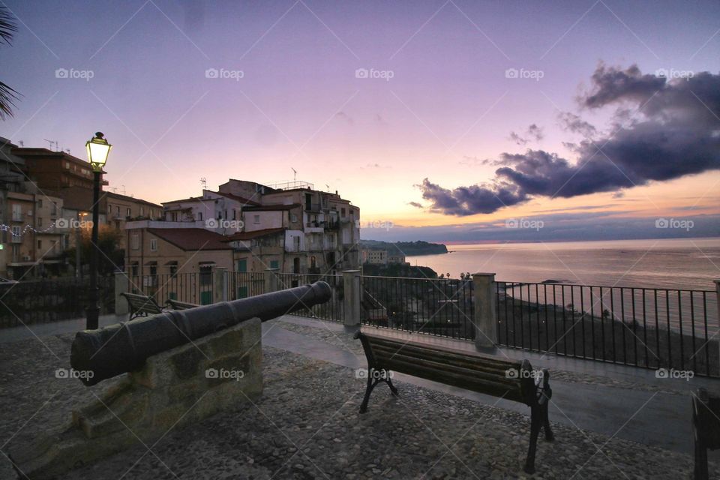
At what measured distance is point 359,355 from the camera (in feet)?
21.4

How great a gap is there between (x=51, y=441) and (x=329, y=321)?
6.71 meters

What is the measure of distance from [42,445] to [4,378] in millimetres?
4021

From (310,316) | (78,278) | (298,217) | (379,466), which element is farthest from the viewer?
(298,217)

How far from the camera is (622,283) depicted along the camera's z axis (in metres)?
33.9

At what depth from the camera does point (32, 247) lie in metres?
41.6

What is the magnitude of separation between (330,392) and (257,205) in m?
45.3

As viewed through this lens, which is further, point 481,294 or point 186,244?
point 186,244

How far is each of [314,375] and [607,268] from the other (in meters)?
61.5

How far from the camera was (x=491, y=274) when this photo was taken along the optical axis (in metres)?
6.49

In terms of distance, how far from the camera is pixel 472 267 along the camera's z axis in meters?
76.0

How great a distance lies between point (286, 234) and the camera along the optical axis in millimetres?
42031

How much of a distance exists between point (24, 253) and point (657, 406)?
55.3 meters

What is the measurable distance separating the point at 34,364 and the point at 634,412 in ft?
30.7

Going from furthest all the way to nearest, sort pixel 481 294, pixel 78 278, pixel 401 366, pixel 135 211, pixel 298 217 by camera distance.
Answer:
pixel 135 211 > pixel 298 217 > pixel 78 278 > pixel 481 294 > pixel 401 366

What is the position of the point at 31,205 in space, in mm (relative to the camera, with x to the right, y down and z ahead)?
(-38586, -4004, 41688)

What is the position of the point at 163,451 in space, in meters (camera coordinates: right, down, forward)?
(-1.89, 2.03, 3.41)

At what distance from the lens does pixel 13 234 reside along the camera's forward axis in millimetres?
38375

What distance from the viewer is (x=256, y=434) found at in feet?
12.3

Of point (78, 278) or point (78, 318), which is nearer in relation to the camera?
point (78, 318)

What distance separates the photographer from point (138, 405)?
337 centimetres

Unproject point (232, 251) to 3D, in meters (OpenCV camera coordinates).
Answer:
(-13.01, 1.19, 36.38)

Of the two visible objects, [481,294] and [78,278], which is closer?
[481,294]
